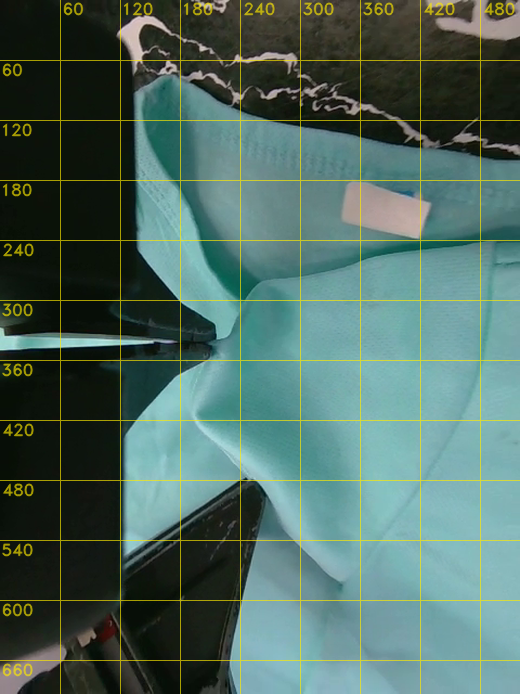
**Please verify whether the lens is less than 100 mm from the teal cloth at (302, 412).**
No

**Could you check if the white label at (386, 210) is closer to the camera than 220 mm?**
Yes

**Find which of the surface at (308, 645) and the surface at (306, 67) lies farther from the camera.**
The surface at (308, 645)

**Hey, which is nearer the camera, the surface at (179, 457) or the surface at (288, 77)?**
The surface at (288, 77)

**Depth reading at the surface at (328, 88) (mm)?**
130 mm

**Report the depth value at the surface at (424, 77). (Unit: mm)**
118 mm

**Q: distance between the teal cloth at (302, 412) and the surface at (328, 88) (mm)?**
115 mm

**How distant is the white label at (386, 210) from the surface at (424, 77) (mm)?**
38 mm

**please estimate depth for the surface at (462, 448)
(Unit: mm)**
156 mm

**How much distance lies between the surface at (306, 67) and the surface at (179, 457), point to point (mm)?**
209 mm

